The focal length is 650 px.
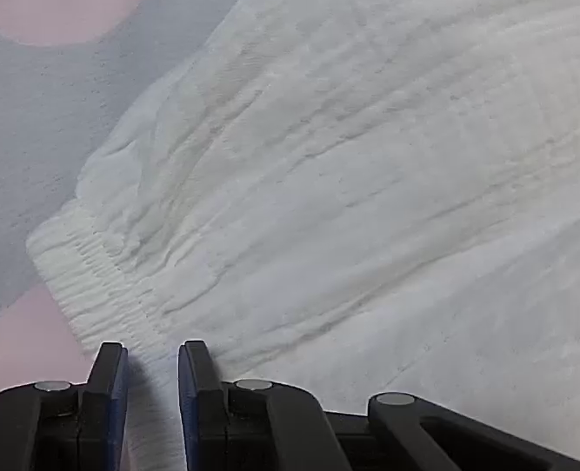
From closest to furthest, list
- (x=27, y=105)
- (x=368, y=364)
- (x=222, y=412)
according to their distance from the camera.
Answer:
(x=222, y=412) < (x=368, y=364) < (x=27, y=105)

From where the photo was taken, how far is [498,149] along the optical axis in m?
0.161

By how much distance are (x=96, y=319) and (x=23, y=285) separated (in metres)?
0.030

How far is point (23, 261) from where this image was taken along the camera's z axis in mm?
187

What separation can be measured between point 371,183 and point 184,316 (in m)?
0.060

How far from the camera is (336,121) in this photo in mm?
169

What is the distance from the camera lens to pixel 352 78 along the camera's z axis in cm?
16.7

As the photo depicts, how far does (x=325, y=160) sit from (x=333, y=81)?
0.068 feet

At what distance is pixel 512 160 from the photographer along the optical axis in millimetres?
161

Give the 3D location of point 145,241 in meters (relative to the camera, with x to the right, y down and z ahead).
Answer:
(-0.039, 0.002, 0.174)

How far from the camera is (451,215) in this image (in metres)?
0.162

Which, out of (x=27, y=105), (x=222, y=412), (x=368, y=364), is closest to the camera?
(x=222, y=412)

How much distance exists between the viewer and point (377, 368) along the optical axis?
0.158 meters

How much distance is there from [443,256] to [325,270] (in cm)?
3.0

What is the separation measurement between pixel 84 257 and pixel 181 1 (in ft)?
0.309

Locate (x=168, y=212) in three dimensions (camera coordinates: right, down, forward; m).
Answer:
(-0.033, -0.006, 0.174)

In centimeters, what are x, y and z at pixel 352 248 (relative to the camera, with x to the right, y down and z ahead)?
(1.6, 0.3, 16.5)

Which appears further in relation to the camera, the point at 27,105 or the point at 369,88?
the point at 27,105

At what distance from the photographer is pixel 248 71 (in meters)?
0.168

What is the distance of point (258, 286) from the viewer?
0.168 m

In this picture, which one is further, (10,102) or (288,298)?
(10,102)

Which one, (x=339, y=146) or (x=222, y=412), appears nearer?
(x=222, y=412)

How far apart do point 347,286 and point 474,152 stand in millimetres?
47
